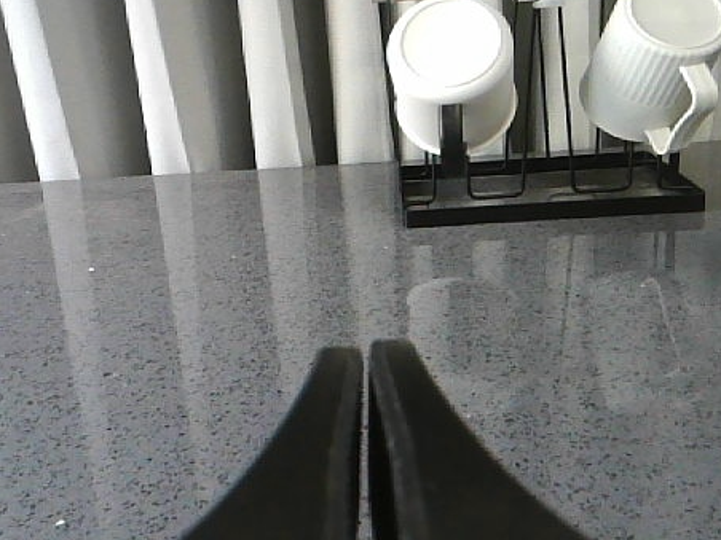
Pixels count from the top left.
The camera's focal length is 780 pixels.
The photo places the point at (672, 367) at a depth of 384mm.
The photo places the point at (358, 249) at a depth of 562mm.
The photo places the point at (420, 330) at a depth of 441mm.
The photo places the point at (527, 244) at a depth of 541mm.
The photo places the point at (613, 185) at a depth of 630mm.
